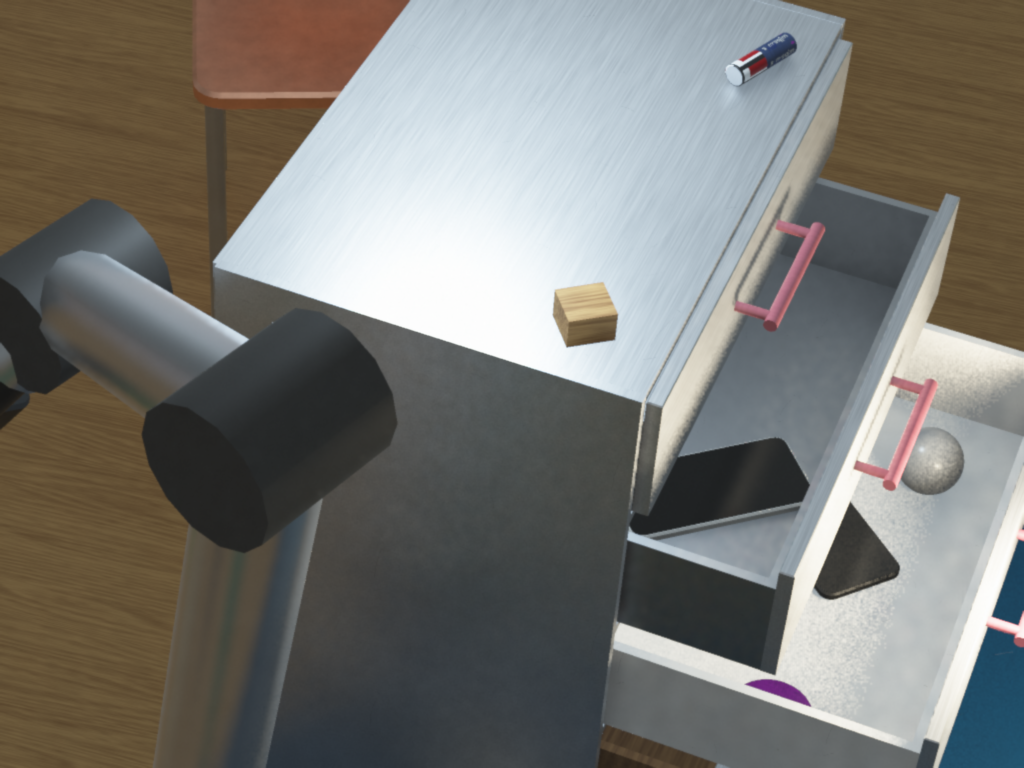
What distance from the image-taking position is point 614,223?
1855 millimetres

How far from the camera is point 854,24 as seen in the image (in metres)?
4.641

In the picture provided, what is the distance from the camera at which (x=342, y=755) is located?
2.118 m

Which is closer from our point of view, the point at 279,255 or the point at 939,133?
the point at 279,255

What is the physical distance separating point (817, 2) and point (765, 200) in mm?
2864

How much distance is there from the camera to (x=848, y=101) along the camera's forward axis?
447.5 cm

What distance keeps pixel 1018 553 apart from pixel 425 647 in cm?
74.9

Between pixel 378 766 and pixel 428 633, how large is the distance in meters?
0.191

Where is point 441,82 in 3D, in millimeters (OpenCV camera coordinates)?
(-54, -231, 1964)

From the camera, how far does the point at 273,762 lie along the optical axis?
216.3 centimetres

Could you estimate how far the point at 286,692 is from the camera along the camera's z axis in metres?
2.091

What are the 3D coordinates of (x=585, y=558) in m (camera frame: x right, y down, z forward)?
(0.053, 0.126, 1.846)

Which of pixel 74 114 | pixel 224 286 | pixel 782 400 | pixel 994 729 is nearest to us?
pixel 224 286

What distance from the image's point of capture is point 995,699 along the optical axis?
234.7 cm

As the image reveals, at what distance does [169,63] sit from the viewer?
14.569 feet

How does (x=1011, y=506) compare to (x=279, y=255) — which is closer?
(x=279, y=255)

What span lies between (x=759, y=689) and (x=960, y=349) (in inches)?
15.41
